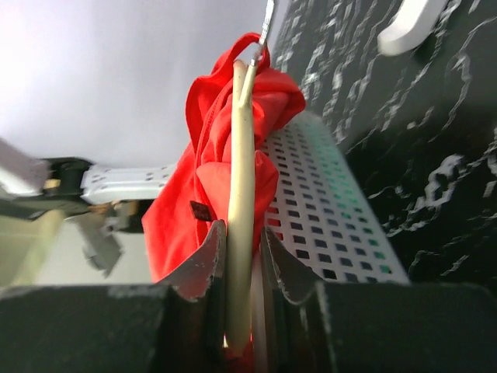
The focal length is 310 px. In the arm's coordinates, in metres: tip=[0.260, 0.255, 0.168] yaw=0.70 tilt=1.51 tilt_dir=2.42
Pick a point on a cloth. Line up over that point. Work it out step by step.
Cloth: pixel (175, 235)
Spot straight below the gripper: (475, 262)
Offset right in the picture ≈ -0.135 m
Offset up in the picture ≈ 0.046 m
Picture right, in the arm's axes = (cos(yaw), sin(yaw)) = (cos(0.70), sin(0.70)) = (0.765, 0.644)
Picture up, in the arm's axes = (-sin(yaw), cos(yaw)) = (-0.644, 0.765)
Move = offset right × picture right + offset up × picture up = -0.135 × (0.765, 0.644) + 0.046 × (-0.644, 0.765) = (-0.133, -0.052) m
Goal = tip + move = (0.260, 0.255) + (-0.133, -0.052) = (0.127, 0.203) m
Distance to move = √((-0.133)² + (-0.052)²) = 0.143 m
Lined up already (within 0.02 m)? 0.143 ≥ 0.02, so no
